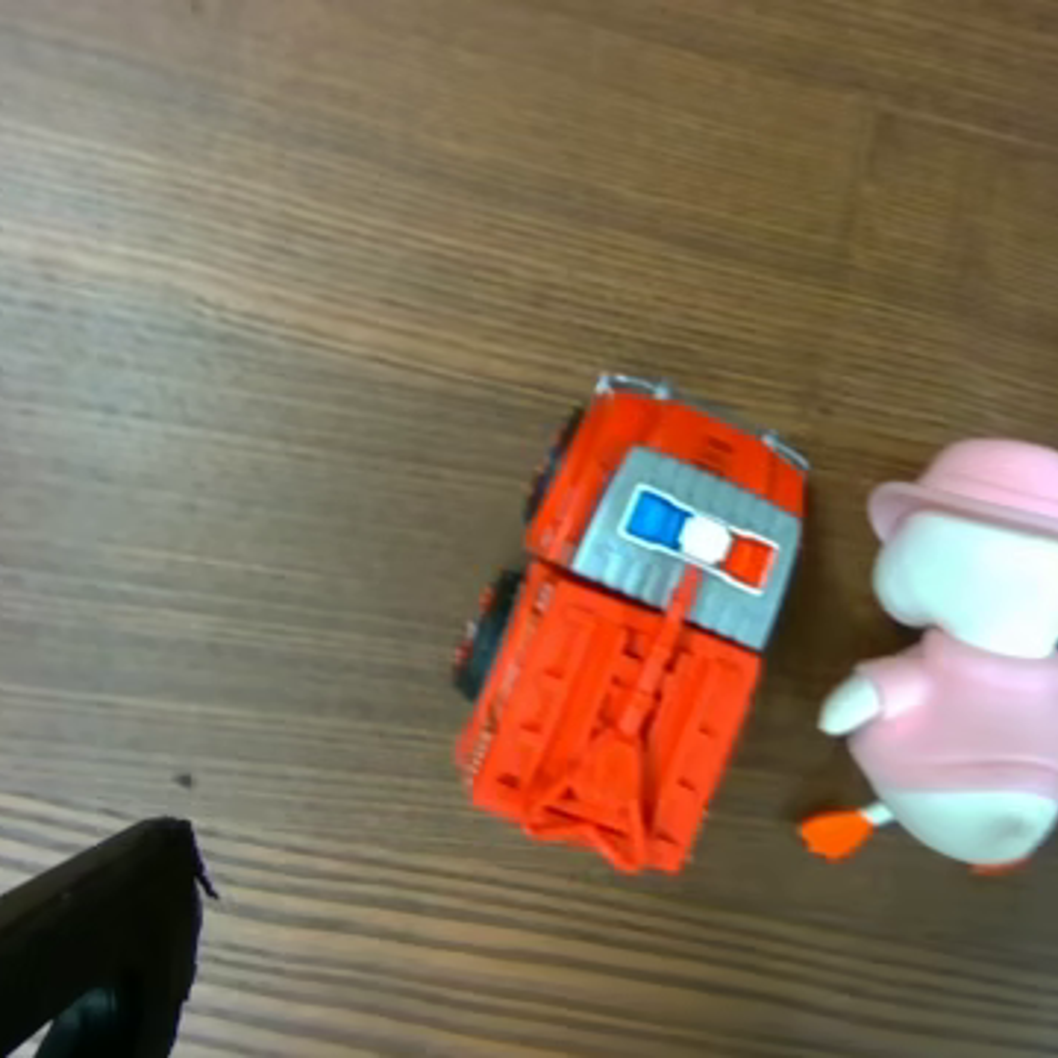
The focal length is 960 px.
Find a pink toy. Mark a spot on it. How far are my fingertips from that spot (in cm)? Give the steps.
Where the fingertips would meet: pixel (652, 869), depth ~ 9.5 cm
Pink toy: pixel (965, 715), depth ~ 22.1 cm
Forward = object depth - fingertip depth = 22.1 - 9.5 = 12.6 cm
Right of the fingertips ~ 7.1 cm
Down from the fingertips ~ 0.9 cm
Total distance = sqrt(forward**2 + right**2 + down**2) = sqrt(12.6**2 + 7.1**2 + 0.9**2) = 14.5 cm
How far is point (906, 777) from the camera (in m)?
0.224
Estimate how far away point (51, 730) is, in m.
0.226
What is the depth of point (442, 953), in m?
0.242
